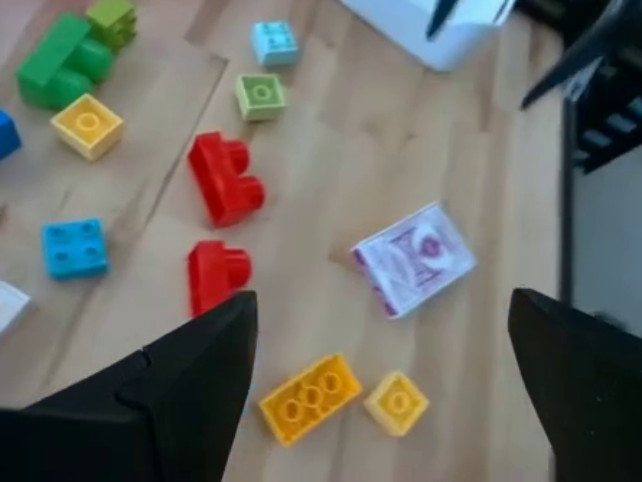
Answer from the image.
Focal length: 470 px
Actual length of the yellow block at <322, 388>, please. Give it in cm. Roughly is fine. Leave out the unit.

6

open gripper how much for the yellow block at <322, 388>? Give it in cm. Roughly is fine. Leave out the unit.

3

